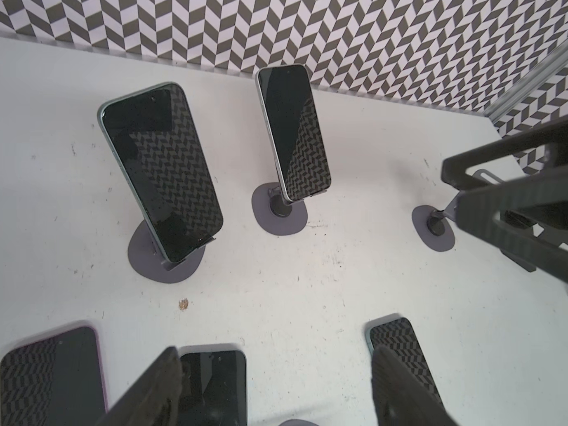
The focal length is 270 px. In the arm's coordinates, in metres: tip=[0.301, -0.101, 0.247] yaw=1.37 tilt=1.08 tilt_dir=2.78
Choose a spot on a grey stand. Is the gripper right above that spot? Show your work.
Grey stand: at (280, 217)
Where the gripper would land: (205, 390)
Gap right in the image ≈ 0.084 m
Gap up in the image ≈ 0.198 m
Image right, in the arm's axes = (cos(yaw), sin(yaw)) = (cos(1.37), sin(1.37)) = (0.199, 0.980)
Image up, in the arm's axes = (-sin(yaw), cos(yaw)) = (-0.980, 0.199)
Move = gap right × image right + gap up × image up = 0.084 × (0.199, 0.980) + 0.198 × (-0.980, 0.199) = (-0.177, 0.122) m
Goal = tip + move = (0.301, -0.101) + (-0.177, 0.122) = (0.124, 0.021) m
Length of the move = √((-0.177)² + 0.122²) = 0.215 m
Lined up (within 0.02 m)? 0.215 ≥ 0.02, so no
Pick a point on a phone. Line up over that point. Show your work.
Phone: at (146, 121)
Where the gripper would land: (205, 390)
Gap right in the image ≈ -0.081 m
Gap up in the image ≈ 0.163 m
Image right, in the arm's axes = (cos(yaw), sin(yaw)) = (cos(1.37), sin(1.37)) = (0.199, 0.980)
Image up, in the arm's axes = (-sin(yaw), cos(yaw)) = (-0.980, 0.199)
Move = gap right × image right + gap up × image up = -0.081 × (0.199, 0.980) + 0.163 × (-0.980, 0.199) = (-0.176, -0.047) m
Goal = tip + move = (0.301, -0.101) + (-0.176, -0.047) = (0.125, -0.148) m
Length of the move = √((-0.176)² + (-0.047)²) = 0.182 m
Lined up already (within 0.02 m)? 0.182 ≥ 0.02, so no
